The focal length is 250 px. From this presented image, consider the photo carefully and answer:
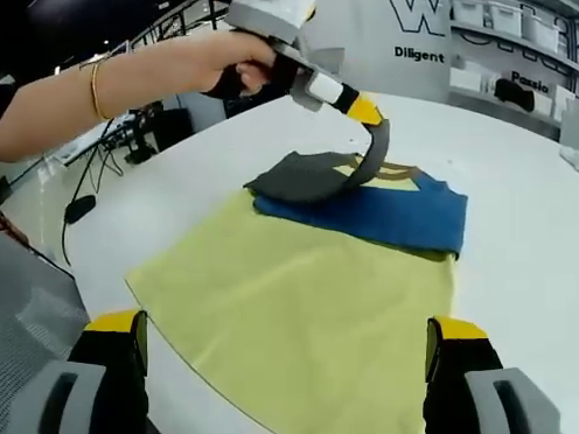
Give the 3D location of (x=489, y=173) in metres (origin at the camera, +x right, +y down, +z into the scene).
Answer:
(0.417, -0.084, 0.381)

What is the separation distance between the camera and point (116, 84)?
140 mm

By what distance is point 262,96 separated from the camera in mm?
2103

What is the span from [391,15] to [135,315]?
9.391 feet

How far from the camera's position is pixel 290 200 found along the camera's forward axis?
0.364 m

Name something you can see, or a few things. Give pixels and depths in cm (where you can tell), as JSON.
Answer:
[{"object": "yellow garment", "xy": [290, 309], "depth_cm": 23.3}, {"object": "blue sleeve", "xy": [384, 212], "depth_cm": 32.0}, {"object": "white table", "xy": [546, 252]}, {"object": "grey sleeve", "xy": [319, 175], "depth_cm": 41.6}, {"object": "mesh chair", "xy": [9, 334]}]

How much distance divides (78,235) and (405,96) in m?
2.785

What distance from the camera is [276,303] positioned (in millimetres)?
239

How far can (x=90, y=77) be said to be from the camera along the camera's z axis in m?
0.126

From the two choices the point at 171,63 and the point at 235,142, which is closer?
the point at 171,63

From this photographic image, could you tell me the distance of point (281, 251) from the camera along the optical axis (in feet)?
0.968

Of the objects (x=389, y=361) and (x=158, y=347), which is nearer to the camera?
(x=389, y=361)

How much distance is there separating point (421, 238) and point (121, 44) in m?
0.883

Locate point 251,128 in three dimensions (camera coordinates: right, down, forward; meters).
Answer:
(-0.110, -0.258, 0.685)

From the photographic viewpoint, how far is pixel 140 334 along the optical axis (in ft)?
0.272

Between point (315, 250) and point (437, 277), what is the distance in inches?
5.81

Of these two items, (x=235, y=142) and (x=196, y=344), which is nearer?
(x=196, y=344)

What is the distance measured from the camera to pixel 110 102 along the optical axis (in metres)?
0.146
